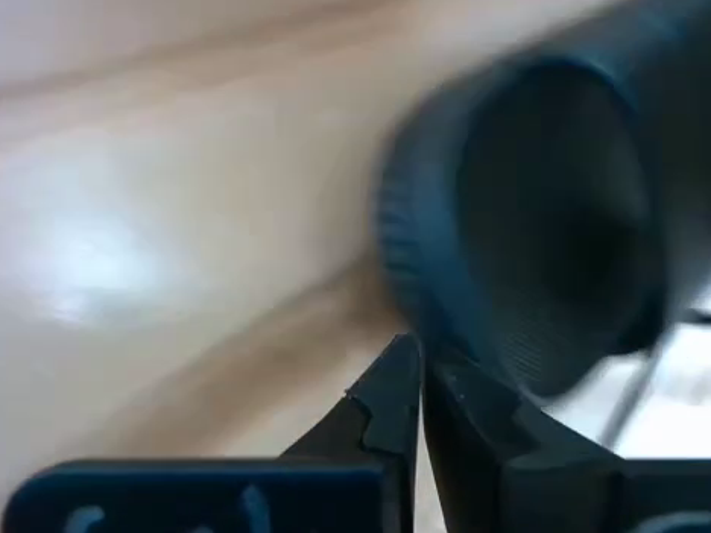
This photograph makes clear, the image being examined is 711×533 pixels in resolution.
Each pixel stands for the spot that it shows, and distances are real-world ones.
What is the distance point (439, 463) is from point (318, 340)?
6.3 cm

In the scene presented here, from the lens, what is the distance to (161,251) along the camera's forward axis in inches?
4.35

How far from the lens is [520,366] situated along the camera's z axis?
0.155 meters

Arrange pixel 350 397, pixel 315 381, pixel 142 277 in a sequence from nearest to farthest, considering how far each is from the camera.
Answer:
pixel 350 397, pixel 142 277, pixel 315 381

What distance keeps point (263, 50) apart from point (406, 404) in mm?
97

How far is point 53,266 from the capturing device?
0.314ft

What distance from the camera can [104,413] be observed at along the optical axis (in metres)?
0.105

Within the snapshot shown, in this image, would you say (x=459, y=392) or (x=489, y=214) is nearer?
(x=459, y=392)

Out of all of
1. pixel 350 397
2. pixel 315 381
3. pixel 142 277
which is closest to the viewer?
pixel 350 397

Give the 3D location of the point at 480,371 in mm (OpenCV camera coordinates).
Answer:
(22, 18, 84)

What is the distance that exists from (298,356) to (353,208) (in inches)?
1.80

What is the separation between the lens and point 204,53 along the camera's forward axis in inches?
4.51

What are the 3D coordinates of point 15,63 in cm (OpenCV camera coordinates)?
(-6.0, -3.6, 8.9)

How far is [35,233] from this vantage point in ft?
0.305

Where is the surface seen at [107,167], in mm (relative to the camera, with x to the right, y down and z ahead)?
(-50, -20, 102)

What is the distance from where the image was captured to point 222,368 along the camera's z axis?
123 millimetres

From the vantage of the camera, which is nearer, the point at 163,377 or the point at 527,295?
the point at 163,377

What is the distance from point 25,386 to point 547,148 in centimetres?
16.2

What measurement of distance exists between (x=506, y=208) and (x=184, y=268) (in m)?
0.099

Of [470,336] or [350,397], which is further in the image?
[470,336]

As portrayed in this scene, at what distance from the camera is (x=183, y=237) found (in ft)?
0.374

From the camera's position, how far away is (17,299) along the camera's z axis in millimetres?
92

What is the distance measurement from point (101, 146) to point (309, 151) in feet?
0.175
